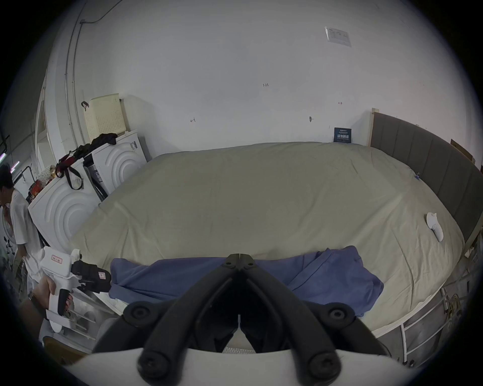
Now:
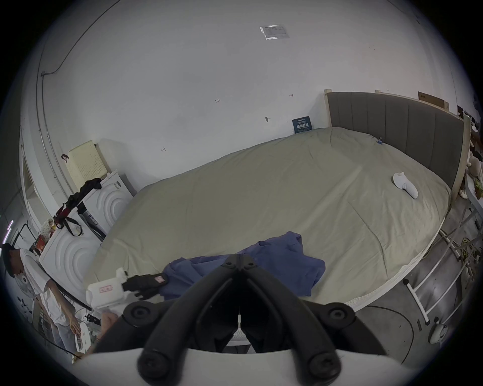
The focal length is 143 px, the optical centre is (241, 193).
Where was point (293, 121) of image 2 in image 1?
[336, 129]
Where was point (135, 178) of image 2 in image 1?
[154, 143]
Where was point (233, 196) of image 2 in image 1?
[272, 188]
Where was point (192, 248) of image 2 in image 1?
[216, 239]
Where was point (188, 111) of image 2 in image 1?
[231, 88]
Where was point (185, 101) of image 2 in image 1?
[230, 76]
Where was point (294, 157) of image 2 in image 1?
[337, 166]
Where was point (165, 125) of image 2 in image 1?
[202, 95]
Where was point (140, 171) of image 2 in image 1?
[162, 137]
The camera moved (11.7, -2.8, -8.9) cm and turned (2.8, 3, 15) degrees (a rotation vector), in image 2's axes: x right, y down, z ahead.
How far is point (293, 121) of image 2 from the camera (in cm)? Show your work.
In image 1: (336, 129)
Lens distortion: too large to triangulate
Depth by eye ≈ 111.2 cm
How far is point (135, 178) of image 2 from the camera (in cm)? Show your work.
In image 1: (154, 143)
Lens distortion: too large to triangulate
Depth by eye ≈ 131.5 cm
